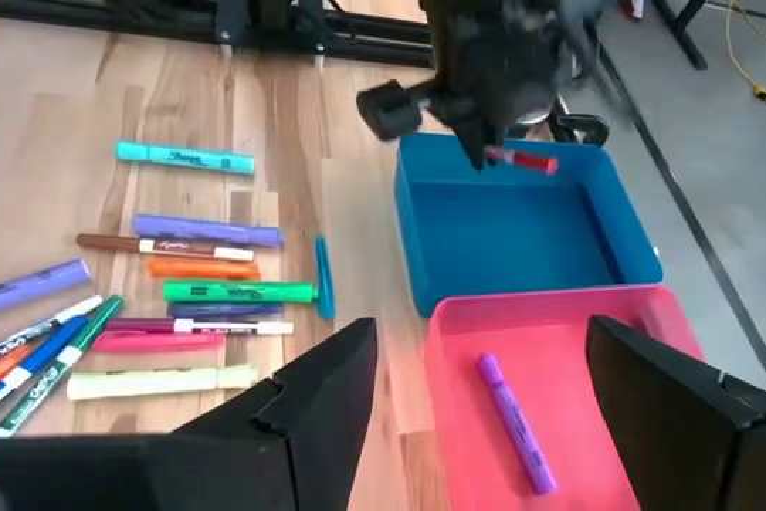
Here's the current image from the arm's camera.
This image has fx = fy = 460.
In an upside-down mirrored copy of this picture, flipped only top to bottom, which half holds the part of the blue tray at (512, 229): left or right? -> right
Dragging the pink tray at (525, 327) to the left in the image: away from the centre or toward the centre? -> toward the centre
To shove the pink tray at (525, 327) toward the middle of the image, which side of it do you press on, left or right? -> right
